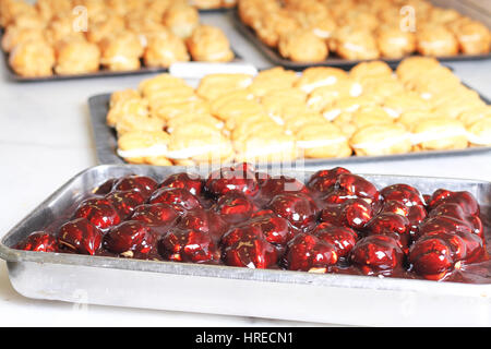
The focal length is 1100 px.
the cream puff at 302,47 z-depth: 1.29 m
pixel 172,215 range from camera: 0.81 m
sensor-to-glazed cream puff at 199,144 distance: 1.01 m
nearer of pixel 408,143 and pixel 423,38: pixel 408,143
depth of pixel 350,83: 1.16 m
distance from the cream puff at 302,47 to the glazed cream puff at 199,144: 0.32 m
